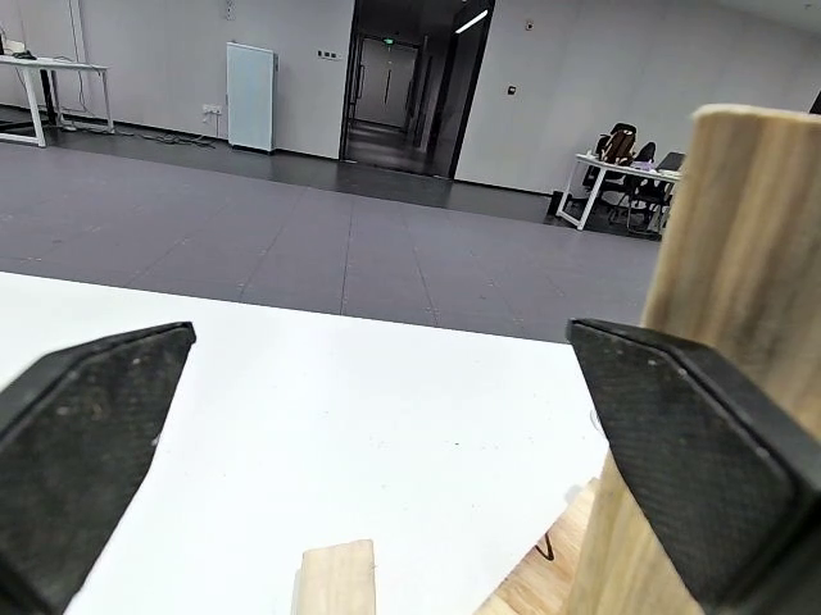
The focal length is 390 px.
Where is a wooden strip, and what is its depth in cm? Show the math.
Location: (338, 586)
Edge pixels: (299, 577), (373, 577)
Apparent size = 373 − 299 = 74 px
True size ≈ 3.7 cm
Distance from the camera = focal length × true size / apparent size = 390 × 3.7 / 74 = 19.5 cm
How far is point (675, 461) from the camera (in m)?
0.063
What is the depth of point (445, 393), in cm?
33.6
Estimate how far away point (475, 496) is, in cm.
25.4
